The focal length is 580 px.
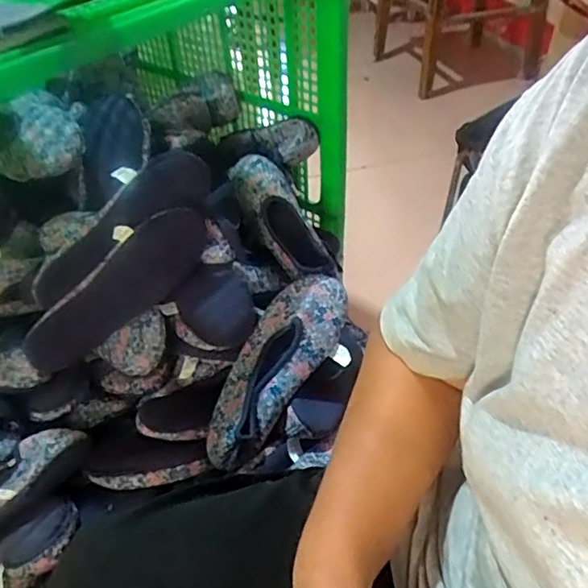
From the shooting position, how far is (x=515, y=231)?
11.43 inches

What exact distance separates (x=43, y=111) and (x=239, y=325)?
0.431 metres

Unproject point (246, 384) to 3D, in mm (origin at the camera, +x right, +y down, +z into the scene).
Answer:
(-56, 108, 688)

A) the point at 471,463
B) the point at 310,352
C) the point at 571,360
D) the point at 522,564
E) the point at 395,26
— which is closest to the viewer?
the point at 571,360

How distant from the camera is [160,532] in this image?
41.7 centimetres

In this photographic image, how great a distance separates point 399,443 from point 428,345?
0.227 ft

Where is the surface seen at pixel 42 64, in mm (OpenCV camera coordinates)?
(-231, -211, 531)

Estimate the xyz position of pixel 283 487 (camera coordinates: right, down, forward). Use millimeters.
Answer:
(-9, 156, 463)

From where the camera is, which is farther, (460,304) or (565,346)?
(460,304)

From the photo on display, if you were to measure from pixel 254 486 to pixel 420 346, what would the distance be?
0.195 metres

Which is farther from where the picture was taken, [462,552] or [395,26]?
[395,26]

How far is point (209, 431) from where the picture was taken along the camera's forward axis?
0.693m

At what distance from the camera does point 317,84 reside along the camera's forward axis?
0.864 meters

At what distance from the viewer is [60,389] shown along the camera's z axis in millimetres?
747

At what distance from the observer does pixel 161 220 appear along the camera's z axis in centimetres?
70.9

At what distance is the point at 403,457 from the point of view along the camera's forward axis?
391 millimetres

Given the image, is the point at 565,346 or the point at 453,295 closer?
the point at 565,346

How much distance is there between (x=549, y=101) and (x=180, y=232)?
0.532 meters

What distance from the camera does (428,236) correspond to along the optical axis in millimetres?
2088

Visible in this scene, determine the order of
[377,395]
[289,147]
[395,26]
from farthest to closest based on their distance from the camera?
[395,26] > [289,147] > [377,395]

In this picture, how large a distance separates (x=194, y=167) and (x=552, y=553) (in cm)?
64.0

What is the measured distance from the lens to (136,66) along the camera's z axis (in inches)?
41.58

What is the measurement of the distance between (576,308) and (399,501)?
0.599 ft
